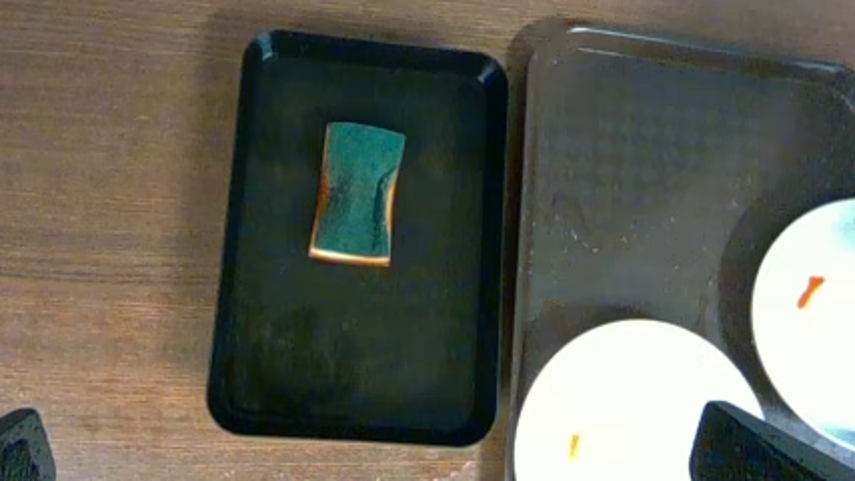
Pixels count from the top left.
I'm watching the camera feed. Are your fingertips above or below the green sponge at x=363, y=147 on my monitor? Below
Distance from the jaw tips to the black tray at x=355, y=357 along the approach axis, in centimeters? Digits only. 29.6
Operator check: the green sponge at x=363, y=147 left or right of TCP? left
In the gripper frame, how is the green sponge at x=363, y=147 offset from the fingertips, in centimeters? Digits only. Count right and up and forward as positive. [-1.1, -8.8, 35.6]
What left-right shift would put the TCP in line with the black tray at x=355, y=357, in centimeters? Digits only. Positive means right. -1.6
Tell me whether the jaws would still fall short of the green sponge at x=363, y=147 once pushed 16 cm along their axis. Yep
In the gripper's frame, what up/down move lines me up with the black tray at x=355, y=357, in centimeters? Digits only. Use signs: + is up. -22.2
